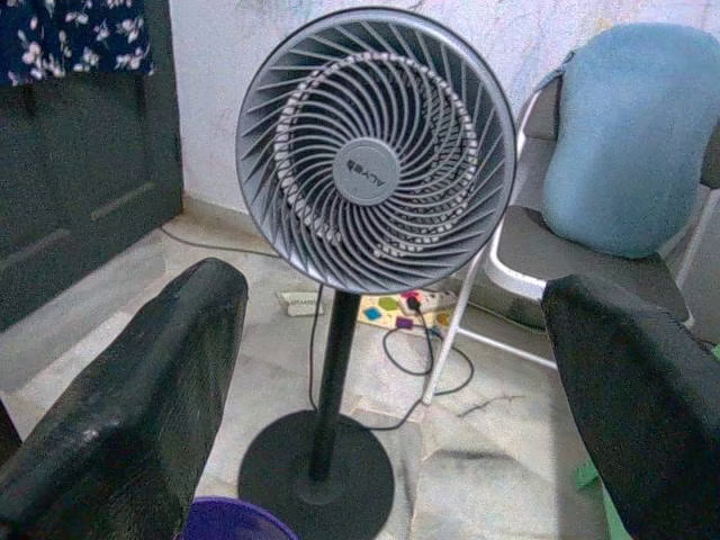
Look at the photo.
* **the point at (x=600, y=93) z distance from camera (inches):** 34.7
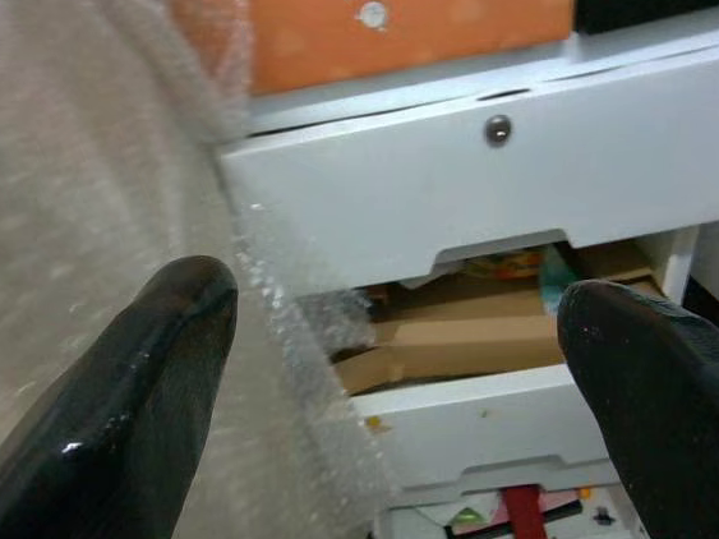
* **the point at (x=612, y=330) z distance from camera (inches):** 3.4
